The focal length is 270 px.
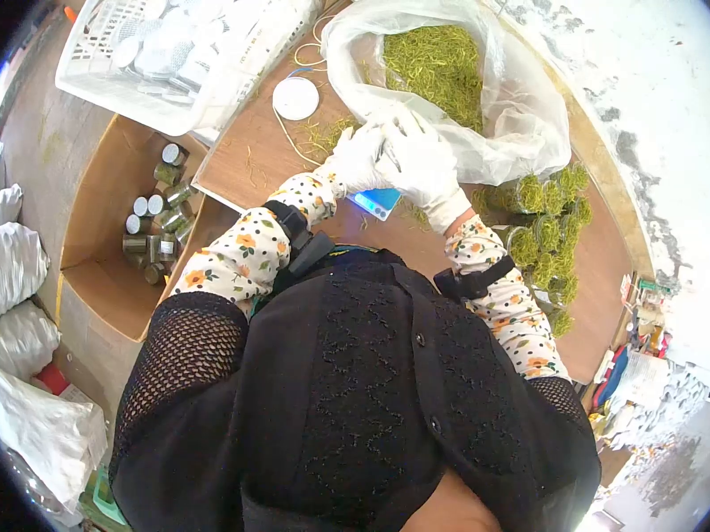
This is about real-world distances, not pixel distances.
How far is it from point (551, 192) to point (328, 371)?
0.614m

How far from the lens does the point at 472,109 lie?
1.733ft

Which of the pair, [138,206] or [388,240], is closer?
[388,240]

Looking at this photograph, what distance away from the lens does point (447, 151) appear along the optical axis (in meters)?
0.365

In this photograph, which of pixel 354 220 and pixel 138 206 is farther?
pixel 138 206

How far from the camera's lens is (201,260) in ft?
0.793

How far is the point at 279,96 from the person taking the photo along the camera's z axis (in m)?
0.420

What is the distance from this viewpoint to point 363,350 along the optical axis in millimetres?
175

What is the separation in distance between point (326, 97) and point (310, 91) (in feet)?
0.140

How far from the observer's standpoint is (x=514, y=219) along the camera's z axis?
59.2cm

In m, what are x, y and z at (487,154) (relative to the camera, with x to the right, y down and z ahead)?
(0.247, -0.210, 0.439)

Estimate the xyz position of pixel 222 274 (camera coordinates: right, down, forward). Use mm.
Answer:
(-130, 9, 247)

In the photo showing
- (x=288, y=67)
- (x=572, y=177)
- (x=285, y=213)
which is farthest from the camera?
(x=572, y=177)

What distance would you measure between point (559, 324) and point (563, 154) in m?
0.427

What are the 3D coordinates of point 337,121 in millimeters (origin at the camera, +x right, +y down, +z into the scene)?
(-38, -282, 481)

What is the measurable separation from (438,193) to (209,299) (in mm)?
300

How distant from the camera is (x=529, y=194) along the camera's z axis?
18.05 inches

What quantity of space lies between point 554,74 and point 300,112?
709 millimetres

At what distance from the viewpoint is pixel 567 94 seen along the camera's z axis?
493mm

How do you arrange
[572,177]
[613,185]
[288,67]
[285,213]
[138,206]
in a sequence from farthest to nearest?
[138,206], [613,185], [572,177], [288,67], [285,213]

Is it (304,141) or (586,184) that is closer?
(304,141)

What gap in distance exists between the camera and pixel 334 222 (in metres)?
0.520

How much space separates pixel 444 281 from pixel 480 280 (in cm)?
6.4
